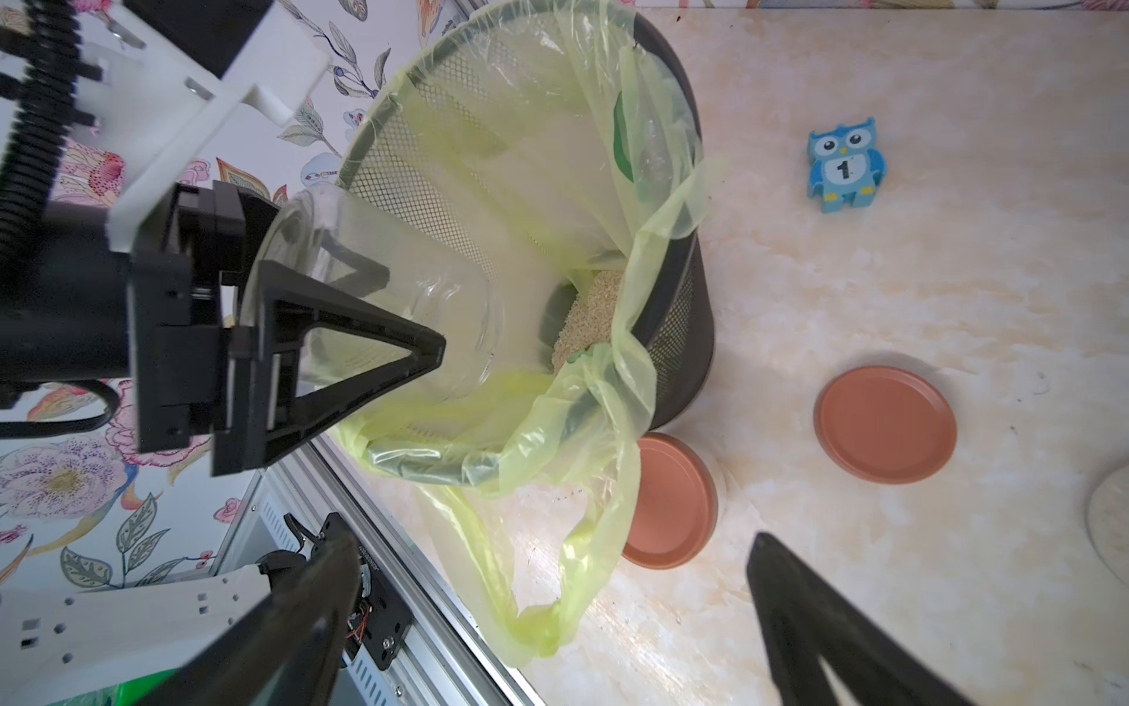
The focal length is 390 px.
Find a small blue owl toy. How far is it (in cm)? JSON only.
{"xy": [848, 165], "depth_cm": 34.1}
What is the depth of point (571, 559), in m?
0.177
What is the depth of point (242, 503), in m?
0.681
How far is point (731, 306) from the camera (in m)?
0.380
